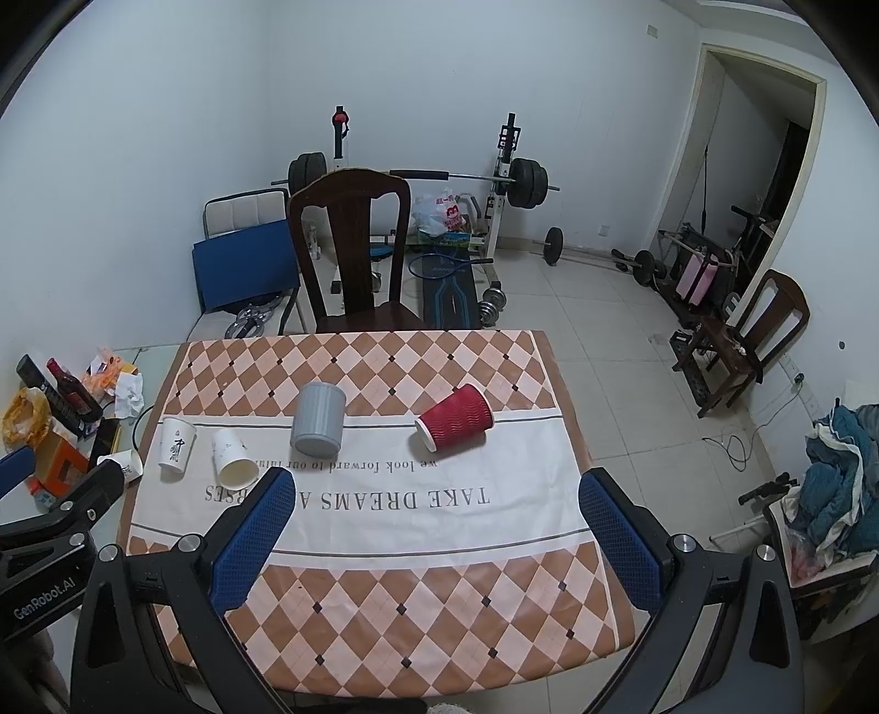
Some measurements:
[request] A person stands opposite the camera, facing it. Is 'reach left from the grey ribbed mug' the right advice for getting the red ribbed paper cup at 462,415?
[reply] yes
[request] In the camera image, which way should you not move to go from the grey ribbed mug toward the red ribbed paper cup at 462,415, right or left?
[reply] left
